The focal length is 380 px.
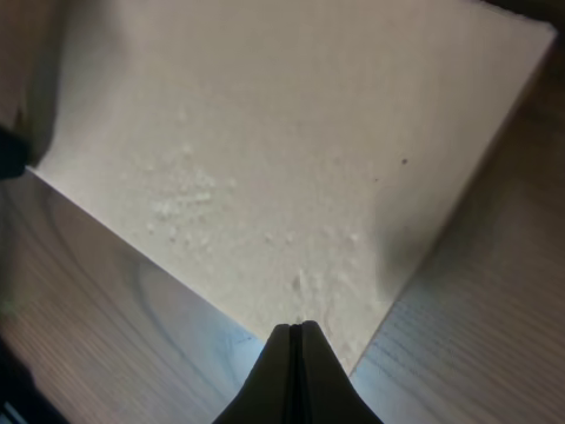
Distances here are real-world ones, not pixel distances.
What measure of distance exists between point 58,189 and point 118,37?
0.074m

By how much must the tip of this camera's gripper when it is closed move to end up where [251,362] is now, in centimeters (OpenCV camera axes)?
(-2.5, 6.9, 16.9)

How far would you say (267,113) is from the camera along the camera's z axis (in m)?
0.139

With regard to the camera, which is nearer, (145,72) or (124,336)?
(145,72)

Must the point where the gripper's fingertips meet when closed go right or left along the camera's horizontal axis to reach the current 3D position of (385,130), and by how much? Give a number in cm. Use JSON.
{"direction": "right", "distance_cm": 3.0}

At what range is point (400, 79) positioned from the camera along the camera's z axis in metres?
0.121

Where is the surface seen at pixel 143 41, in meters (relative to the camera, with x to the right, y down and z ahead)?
(-0.057, -0.070, 0.158)

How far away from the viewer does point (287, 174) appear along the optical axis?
0.449 ft

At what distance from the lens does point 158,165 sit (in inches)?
6.21

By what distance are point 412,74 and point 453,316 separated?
0.149 meters

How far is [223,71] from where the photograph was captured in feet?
0.474

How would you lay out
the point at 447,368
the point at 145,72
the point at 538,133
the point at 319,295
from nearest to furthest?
the point at 319,295 → the point at 145,72 → the point at 538,133 → the point at 447,368

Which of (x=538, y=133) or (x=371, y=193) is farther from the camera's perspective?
(x=538, y=133)

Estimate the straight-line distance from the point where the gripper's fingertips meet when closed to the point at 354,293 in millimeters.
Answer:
42

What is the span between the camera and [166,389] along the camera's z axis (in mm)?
294

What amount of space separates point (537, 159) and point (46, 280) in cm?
38.0

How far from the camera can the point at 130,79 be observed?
0.161 metres

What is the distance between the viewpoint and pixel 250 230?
0.143m

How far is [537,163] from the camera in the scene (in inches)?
7.60

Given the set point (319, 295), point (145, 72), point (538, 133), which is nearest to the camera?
point (319, 295)

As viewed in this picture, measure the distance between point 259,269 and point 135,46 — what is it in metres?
0.105

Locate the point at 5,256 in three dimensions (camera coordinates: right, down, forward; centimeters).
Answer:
(-25.6, 4.1, 35.9)

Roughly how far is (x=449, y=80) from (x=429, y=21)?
0.020 m

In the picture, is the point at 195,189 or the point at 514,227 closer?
the point at 195,189

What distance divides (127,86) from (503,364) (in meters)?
0.234

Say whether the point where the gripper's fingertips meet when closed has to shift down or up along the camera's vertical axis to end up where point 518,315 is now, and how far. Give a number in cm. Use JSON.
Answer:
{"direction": "down", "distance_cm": 2.1}

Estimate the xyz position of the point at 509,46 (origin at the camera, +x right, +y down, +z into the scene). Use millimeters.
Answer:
(67, -49, 109)
